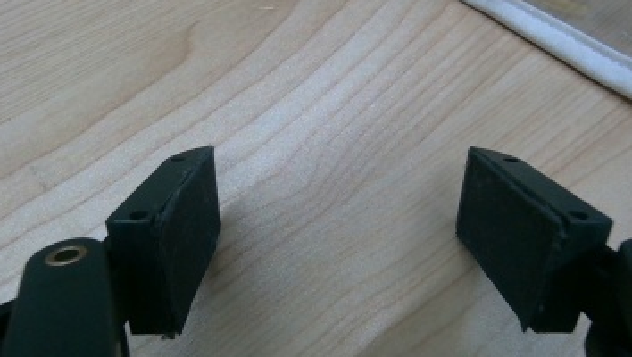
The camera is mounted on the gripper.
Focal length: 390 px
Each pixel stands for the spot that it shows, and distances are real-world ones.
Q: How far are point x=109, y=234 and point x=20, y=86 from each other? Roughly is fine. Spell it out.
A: ninety-five millimetres
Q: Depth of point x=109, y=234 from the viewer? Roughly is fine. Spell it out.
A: sixty-four millimetres
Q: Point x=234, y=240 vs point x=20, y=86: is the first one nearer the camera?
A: yes
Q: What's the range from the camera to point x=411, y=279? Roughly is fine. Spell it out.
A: ninety-nine millimetres
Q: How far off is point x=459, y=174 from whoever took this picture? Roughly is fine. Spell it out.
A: one hundred thirteen millimetres
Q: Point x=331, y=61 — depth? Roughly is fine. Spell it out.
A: one hundred thirty-two millimetres
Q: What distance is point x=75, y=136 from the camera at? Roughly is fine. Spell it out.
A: one hundred seventeen millimetres
